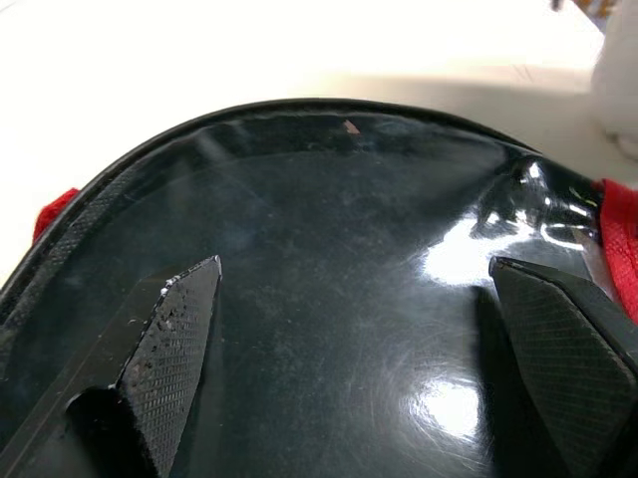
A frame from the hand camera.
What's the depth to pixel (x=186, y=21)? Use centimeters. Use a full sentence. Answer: Pixel (x=186, y=21) lies at roughly 23.3 centimetres from the camera.
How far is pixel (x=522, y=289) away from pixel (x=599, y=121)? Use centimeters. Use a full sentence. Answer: A straight line from pixel (x=522, y=289) to pixel (x=599, y=121) would be 15.5 centimetres long.
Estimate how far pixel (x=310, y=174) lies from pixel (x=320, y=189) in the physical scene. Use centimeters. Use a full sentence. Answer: The straight-line distance between pixel (x=320, y=189) and pixel (x=310, y=174) is 0.8 centimetres.
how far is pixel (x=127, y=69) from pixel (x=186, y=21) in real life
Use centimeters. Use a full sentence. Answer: The actual distance between pixel (x=186, y=21) and pixel (x=127, y=69) is close to 6.3 centimetres.
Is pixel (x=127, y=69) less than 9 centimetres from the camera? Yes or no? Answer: No.
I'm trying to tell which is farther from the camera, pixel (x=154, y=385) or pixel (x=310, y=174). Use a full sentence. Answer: From the camera's viewpoint, the farther of pixel (x=154, y=385) and pixel (x=310, y=174) is pixel (x=310, y=174).
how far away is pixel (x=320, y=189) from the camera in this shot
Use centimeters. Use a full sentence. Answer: In camera coordinates, pixel (x=320, y=189) has a depth of 12.9 centimetres.
